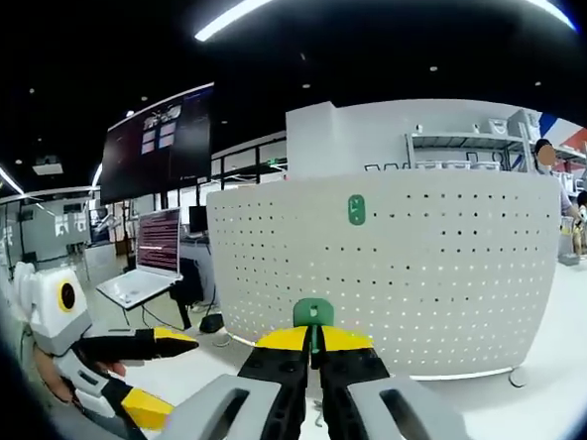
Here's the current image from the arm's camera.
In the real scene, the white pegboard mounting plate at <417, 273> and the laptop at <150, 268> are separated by 87 cm, point to point.
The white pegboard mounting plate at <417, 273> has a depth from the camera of 26 cm.
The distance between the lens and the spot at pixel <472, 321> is 21 cm.
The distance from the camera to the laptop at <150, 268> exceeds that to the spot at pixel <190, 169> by 11 cm.
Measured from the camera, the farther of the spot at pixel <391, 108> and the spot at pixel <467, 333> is the spot at pixel <391, 108>.
